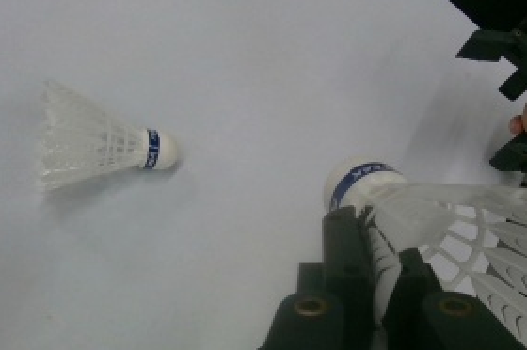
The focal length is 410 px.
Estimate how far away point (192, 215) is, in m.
0.278
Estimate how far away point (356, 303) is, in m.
0.082
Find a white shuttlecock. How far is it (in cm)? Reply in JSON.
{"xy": [95, 145], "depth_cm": 22.8}
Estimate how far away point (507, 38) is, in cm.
31.2
